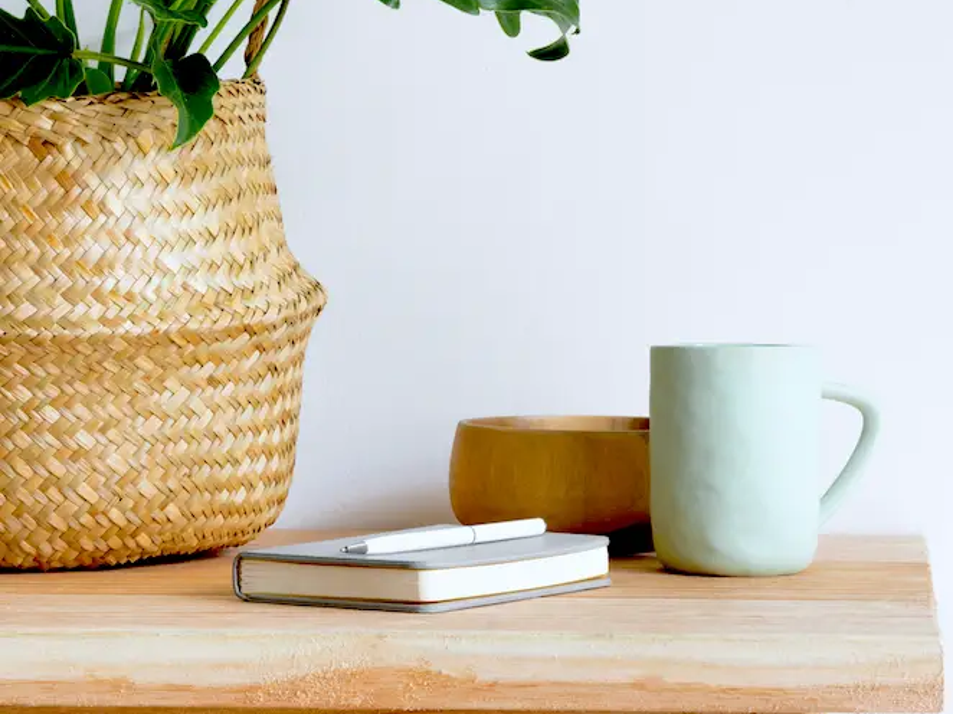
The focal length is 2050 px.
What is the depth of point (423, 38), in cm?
129.0
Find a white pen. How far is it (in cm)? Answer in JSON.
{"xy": [445, 537], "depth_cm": 97.9}
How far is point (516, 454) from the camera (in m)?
1.100
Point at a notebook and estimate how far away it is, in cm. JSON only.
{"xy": [422, 573], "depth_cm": 92.3}
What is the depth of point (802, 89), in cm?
125.1
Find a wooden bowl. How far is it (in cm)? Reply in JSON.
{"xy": [553, 472], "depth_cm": 109.3}
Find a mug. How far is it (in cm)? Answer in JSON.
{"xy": [742, 457], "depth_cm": 101.8}
